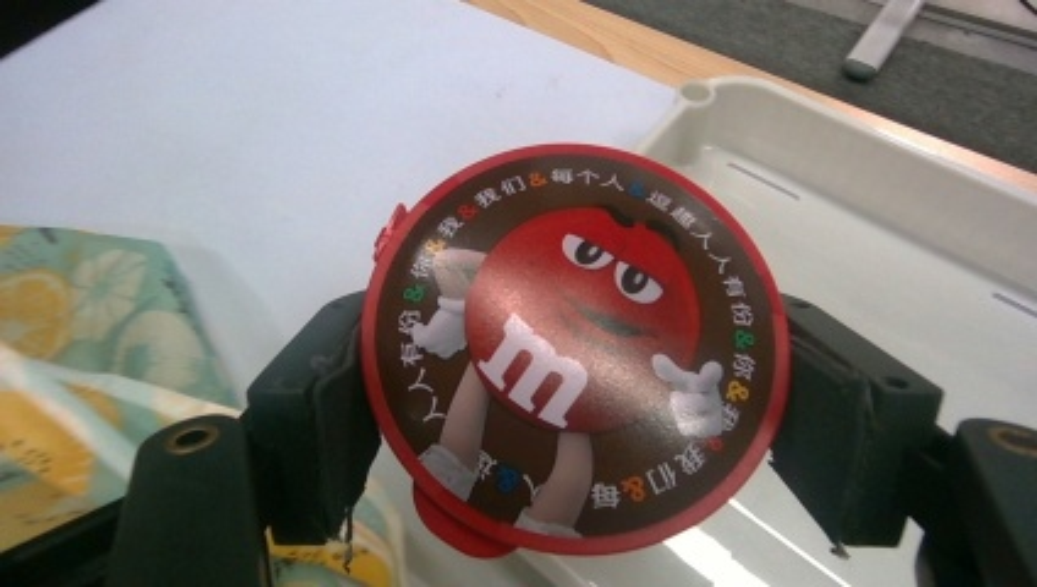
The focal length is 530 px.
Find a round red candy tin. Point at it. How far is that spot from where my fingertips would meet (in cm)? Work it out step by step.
Where the fingertips would meet: at (559, 324), depth ≈ 11.2 cm
Round red candy tin: at (573, 326), depth ≈ 8.0 cm
Forward = object depth - fingertip depth = 8.0 - 11.2 = -3.2 cm
Right of the fingertips ≈ 0.0 cm
Down from the fingertips ≈ -0.2 cm
Total distance = √(forward² + right² + down²) = √((-3.2)² + 0.0² + (-0.2)²) = 3.2 cm
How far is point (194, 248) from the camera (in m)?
0.25
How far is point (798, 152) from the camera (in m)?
0.23
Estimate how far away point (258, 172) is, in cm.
27.3
